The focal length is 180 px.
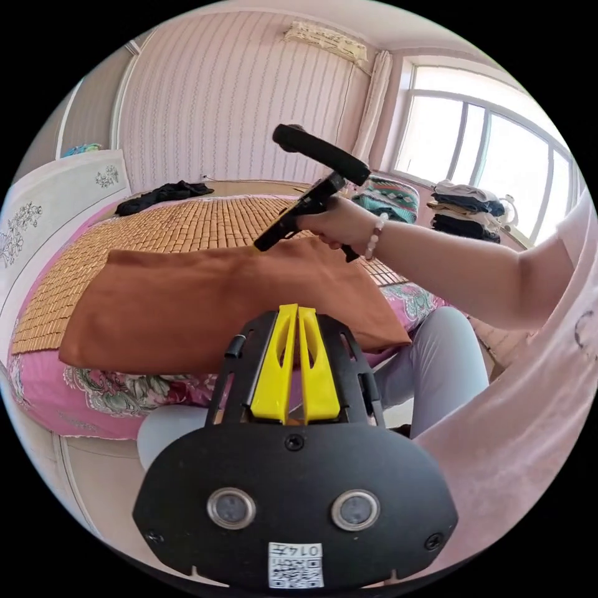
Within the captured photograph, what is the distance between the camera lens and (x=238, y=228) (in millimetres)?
546

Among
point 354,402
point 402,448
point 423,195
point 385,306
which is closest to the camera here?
point 402,448

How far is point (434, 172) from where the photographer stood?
1.235m

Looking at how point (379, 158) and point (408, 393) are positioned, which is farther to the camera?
point (379, 158)

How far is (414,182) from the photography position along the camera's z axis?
4.399 ft

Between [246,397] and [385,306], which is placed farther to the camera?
[385,306]

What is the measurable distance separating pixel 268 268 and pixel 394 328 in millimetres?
236

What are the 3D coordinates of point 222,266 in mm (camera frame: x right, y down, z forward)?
(-135, -64, 276)

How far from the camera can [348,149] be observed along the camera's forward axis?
1.703m

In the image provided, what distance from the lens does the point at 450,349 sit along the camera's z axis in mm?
330

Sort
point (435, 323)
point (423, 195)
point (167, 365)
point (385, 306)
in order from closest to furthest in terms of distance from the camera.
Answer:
point (167, 365) < point (385, 306) < point (435, 323) < point (423, 195)

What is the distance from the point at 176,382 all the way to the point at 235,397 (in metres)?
0.216

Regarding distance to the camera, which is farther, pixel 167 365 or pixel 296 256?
pixel 296 256

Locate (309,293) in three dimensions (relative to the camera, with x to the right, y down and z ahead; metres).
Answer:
(0.013, -0.017, 0.271)

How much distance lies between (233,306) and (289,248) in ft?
0.609

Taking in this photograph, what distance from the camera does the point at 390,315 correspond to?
286mm

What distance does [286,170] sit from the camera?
5.772ft

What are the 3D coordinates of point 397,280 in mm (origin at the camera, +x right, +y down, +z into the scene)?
(259, -66, 432)

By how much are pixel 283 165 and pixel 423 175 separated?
1637mm

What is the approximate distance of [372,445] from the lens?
43 millimetres

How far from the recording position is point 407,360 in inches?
18.04

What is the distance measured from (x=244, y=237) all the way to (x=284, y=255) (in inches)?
9.20

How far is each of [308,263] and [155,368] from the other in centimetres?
29.7
